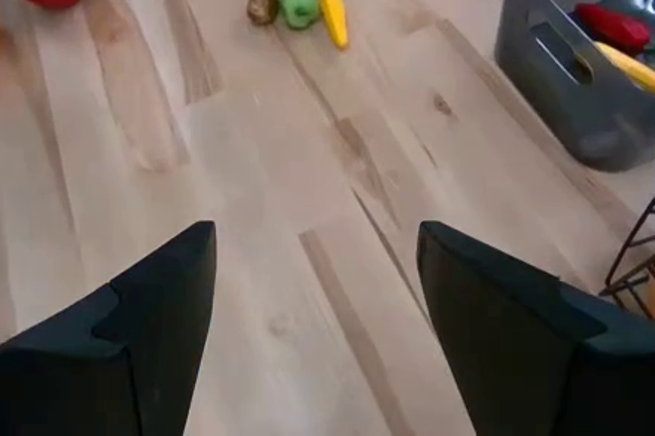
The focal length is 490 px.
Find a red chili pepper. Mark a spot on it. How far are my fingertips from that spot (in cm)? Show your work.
Where the fingertips would meet: at (330, 247), depth ≈ 10.9 cm
Red chili pepper: at (618, 29), depth ≈ 32.7 cm
Forward = object depth - fingertip depth = 32.7 - 10.9 = 21.8 cm
Right of the fingertips ≈ 21.8 cm
Down from the fingertips ≈ -11.1 cm
Distance = √(forward² + right² + down²) = √(21.8² + 21.8² + (-11.1)²) = 32.8 cm
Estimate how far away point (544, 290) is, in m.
0.072
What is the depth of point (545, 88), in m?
0.300
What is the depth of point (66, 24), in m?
0.420
